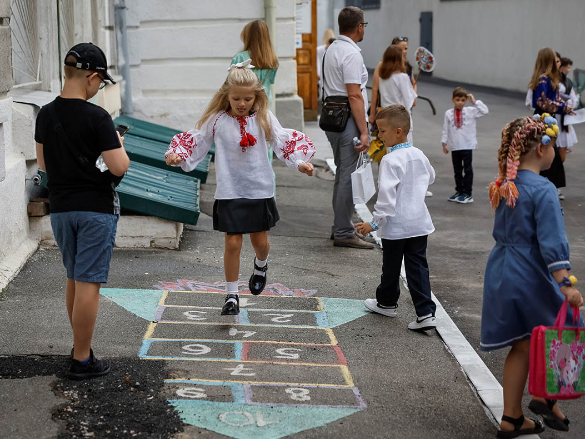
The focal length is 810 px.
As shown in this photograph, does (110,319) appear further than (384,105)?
No

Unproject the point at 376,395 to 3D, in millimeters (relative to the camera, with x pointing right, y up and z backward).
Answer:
(439, -915, -4223)

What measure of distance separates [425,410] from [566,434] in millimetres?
690

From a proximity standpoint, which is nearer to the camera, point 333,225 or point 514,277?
point 514,277

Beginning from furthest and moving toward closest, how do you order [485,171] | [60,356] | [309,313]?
[485,171] → [309,313] → [60,356]

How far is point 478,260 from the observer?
7.54m

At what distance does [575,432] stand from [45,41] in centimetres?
666

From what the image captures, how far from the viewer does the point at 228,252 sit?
5.27 meters

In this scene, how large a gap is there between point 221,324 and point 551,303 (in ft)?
7.27

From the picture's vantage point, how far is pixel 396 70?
9.63 metres

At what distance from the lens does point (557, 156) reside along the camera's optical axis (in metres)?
9.98

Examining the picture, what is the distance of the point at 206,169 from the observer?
916 cm

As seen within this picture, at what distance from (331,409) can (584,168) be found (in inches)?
395

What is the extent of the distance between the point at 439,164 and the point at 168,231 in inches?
282

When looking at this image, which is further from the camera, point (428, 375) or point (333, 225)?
point (333, 225)

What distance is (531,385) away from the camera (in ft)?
11.9

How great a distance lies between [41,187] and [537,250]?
4.59 metres

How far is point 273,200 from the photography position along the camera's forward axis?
17.5 feet

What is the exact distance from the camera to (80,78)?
3.98m

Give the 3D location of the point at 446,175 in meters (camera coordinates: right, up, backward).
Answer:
(2.31, 0.65, -12.20)

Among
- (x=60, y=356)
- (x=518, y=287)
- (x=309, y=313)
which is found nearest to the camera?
(x=518, y=287)

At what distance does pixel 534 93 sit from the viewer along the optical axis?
393 inches

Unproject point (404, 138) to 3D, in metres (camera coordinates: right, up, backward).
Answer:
(0.73, 0.53, -5.30)
